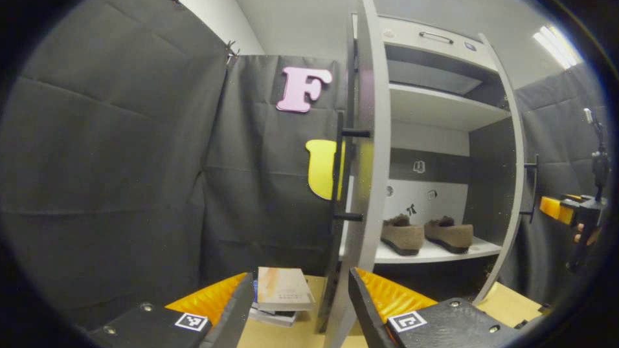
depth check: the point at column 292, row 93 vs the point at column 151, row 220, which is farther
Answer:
the point at column 292, row 93
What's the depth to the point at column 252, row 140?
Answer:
108.3 cm
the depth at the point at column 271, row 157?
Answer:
108.2 cm
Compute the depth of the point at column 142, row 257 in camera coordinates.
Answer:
56.3 cm
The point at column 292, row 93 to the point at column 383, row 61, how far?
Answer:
105.4 cm
